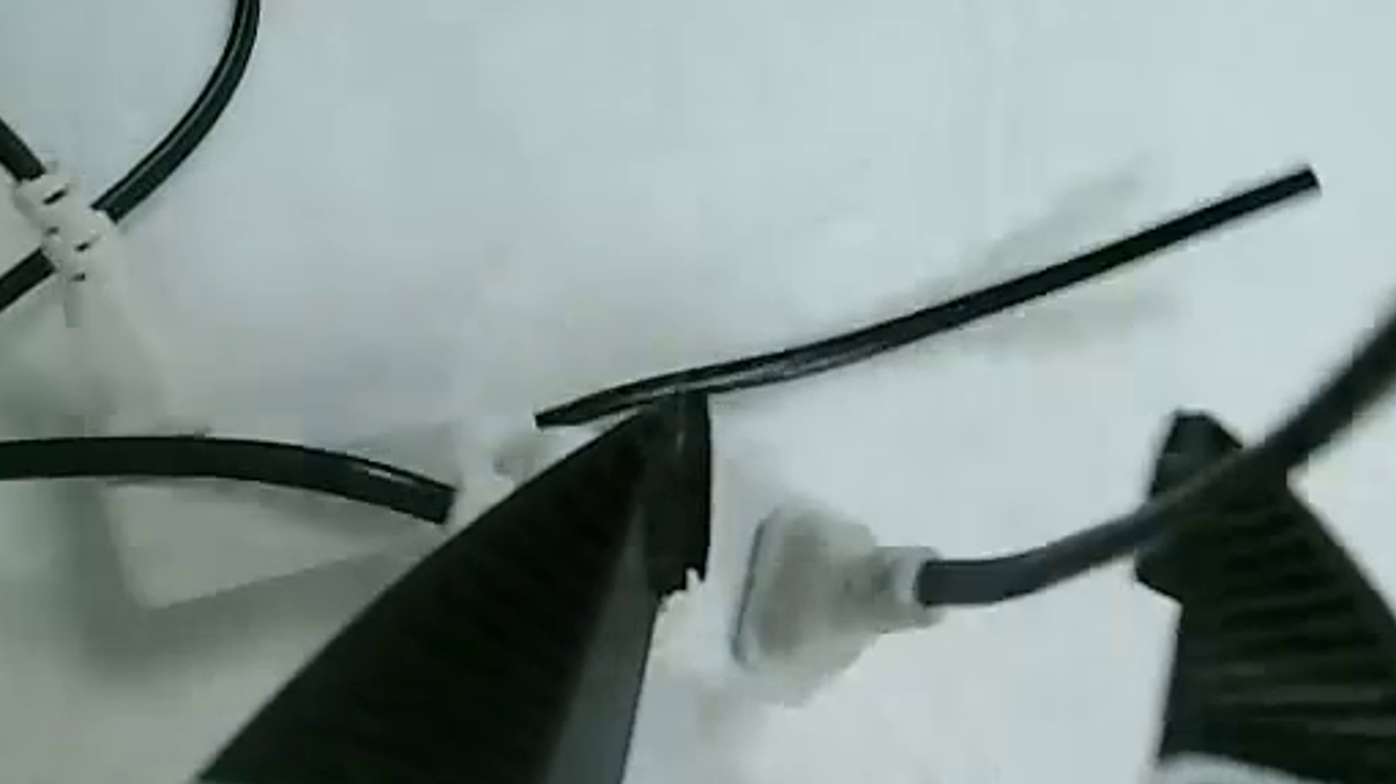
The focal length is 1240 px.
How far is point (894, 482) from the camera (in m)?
0.199
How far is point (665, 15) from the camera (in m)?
0.224
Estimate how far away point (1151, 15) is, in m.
0.229
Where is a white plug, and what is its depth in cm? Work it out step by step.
Pixel: (829, 591)
Edges: (743, 593), (908, 629)
Apparent size = √((908 - 743)² + (629 - 593)²) = 169 px
Actual size ≈ 2.6 cm
Depth = focal length × actual size / apparent size = 1240 × 2.6 / 169 = 19.1 cm
